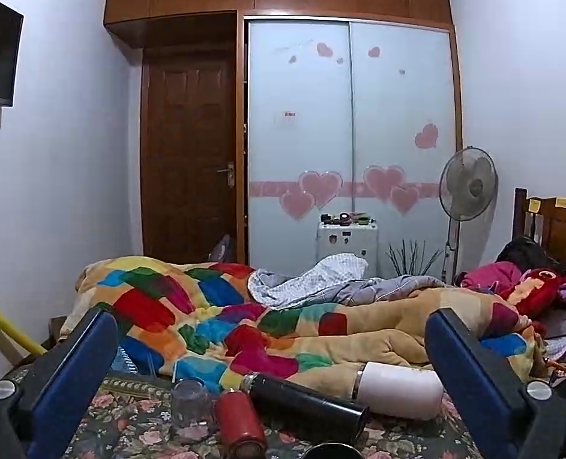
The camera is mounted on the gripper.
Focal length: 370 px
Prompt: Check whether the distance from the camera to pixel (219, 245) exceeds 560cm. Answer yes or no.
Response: no

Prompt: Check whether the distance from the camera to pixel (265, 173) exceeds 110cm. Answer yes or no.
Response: yes

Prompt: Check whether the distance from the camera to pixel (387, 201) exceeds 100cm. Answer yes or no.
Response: yes

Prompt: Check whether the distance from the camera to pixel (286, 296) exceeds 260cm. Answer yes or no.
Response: no

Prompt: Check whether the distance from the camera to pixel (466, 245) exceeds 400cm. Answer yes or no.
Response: no

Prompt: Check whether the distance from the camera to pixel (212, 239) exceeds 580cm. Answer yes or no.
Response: no

